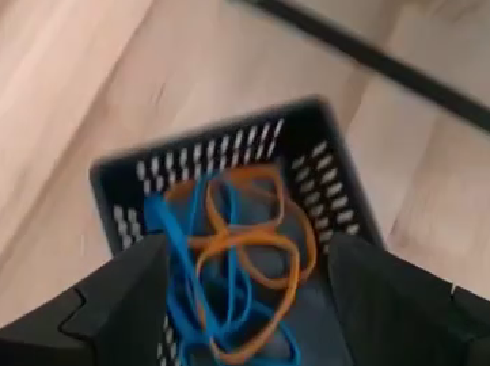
<question>Along the gripper's pointing direction, would the black bin at (230, 175) lie beyond a 20 centimeters advance? Reply YES or NO.</question>
<answer>NO</answer>
<question>Does the hand's line of travel pass the black bin at (230, 175) at a distance of 1 centimeter or less? Reply YES or NO.</question>
<answer>NO</answer>
